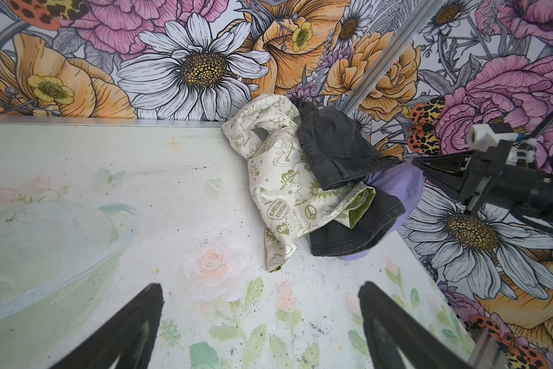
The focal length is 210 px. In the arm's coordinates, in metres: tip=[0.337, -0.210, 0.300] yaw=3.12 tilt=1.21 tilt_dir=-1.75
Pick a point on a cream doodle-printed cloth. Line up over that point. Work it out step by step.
Cream doodle-printed cloth: pixel (280, 179)
Spot straight below the gripper: (183, 349)
Error right in the image ≈ 0.129 m
Error up in the image ≈ 0.267 m
Image right, in the arm's axes = (cos(yaw), sin(yaw)) = (cos(3.12), sin(3.12)) = (-1.000, 0.022)
Image up, in the arm's axes = (-sin(yaw), cos(yaw)) = (-0.022, -1.000)
Move = error right × image right + error up × image up = 0.129 × (-1.000, 0.022) + 0.267 × (-0.022, -1.000) = (-0.135, -0.264) m
Target = tip + move = (0.337, -0.210) + (-0.135, -0.264) = (0.202, -0.474) m
Length of the move = √((-0.135)² + (-0.264)²) = 0.297 m
Lined up to begin with (within 0.02 m)? 0.297 ≥ 0.02, so no
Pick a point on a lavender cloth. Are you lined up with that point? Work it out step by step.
Lavender cloth: pixel (396, 182)
Spot straight below the gripper: (183, 349)
Error right in the image ≈ 0.299 m
Error up in the image ≈ 0.216 m
Image right, in the arm's axes = (cos(yaw), sin(yaw)) = (cos(3.12), sin(3.12)) = (-1.000, 0.022)
Image up, in the arm's axes = (-sin(yaw), cos(yaw)) = (-0.022, -1.000)
Move = error right × image right + error up × image up = 0.299 × (-1.000, 0.022) + 0.216 × (-0.022, -1.000) = (-0.304, -0.209) m
Target = tip + move = (0.337, -0.210) + (-0.304, -0.209) = (0.033, -0.419) m
Length of the move = √((-0.304)² + (-0.209)²) = 0.369 m
Lined up (within 0.02 m)? 0.369 ≥ 0.02, so no
